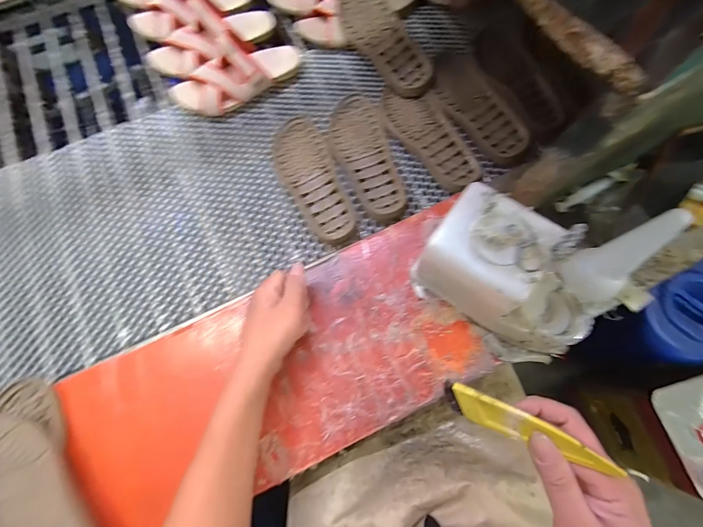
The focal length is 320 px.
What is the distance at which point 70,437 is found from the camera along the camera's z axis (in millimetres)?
400

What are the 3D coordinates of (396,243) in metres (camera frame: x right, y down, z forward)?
(0.065, -0.029, 0.461)

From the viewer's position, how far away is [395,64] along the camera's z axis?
0.589 meters

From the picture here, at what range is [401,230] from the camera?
0.469 meters

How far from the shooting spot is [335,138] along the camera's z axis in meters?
0.550

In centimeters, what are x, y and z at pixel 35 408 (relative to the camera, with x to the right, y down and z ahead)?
(-40.7, 18.7, 41.1)

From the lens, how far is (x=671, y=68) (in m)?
0.212

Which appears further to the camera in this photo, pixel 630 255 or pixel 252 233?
pixel 252 233

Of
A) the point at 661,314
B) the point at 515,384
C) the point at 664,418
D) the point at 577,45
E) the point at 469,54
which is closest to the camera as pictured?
the point at 577,45

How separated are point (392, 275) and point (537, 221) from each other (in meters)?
0.196

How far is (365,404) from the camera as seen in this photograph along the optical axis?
1.354 ft

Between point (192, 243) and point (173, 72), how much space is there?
0.344 m

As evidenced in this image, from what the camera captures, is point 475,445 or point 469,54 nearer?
point 475,445

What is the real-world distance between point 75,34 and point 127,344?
2.274 feet

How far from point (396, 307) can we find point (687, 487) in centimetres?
85.2

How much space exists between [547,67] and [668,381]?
0.786 m

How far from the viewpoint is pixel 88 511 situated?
1.210 feet

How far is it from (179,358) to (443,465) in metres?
0.377

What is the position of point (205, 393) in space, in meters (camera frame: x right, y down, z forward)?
(-0.199, 0.177, 0.434)

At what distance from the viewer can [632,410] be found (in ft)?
2.815

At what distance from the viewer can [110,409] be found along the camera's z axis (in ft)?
1.346

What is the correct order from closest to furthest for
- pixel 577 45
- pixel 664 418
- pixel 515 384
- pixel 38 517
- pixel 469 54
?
pixel 577 45, pixel 38 517, pixel 515 384, pixel 469 54, pixel 664 418

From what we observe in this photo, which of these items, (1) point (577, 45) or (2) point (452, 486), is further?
(2) point (452, 486)
